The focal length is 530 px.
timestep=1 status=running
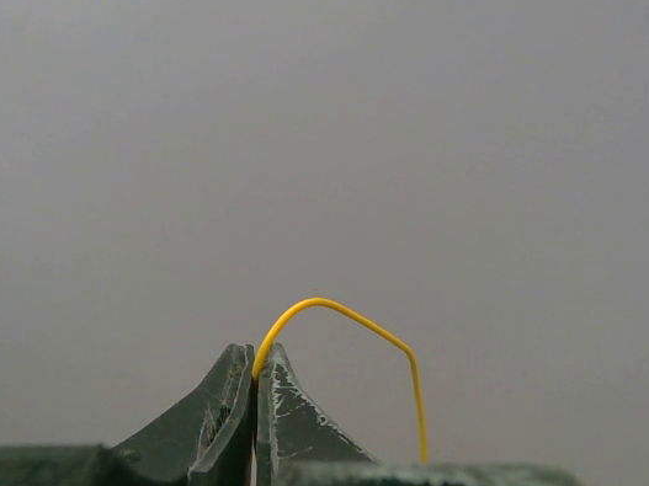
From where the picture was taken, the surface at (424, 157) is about 537mm away.
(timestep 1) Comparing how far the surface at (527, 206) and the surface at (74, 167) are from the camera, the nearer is the surface at (74, 167).
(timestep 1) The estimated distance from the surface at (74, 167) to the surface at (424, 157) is 337mm.
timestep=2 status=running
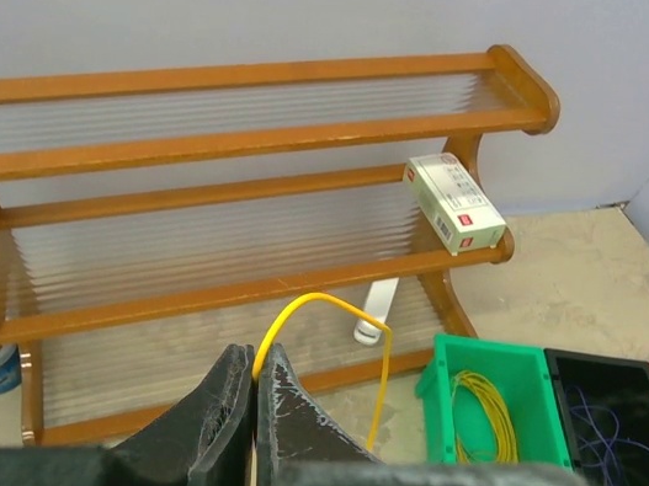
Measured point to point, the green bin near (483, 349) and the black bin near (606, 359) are 136mm apart.
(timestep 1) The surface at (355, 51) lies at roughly 502mm from the camera.
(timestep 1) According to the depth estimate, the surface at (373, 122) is 521mm from the camera.
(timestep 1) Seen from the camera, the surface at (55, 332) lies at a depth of 514mm.
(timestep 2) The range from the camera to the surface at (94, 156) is 353mm.
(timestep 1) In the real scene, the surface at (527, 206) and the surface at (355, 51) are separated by 239mm, point to point.
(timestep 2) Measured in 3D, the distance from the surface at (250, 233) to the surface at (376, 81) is 197mm.
